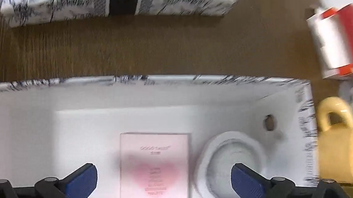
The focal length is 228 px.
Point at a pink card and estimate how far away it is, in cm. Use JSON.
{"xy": [155, 176], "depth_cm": 22.2}
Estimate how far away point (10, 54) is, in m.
0.208
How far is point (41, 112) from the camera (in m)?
0.206
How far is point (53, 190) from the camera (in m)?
0.076
